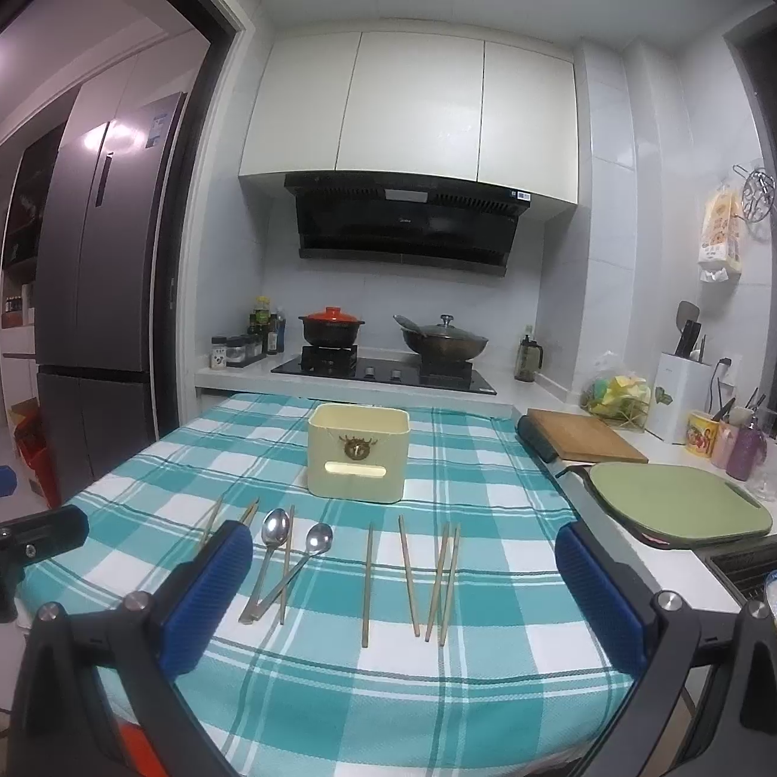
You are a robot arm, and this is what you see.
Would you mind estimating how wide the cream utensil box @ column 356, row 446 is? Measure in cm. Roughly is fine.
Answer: 16cm
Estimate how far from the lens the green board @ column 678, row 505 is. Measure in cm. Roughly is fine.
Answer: 47cm
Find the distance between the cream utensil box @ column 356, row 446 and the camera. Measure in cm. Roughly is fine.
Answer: 55cm
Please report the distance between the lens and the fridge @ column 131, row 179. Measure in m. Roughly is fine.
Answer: 0.82m
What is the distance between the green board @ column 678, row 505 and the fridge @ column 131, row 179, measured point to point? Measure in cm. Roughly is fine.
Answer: 176cm
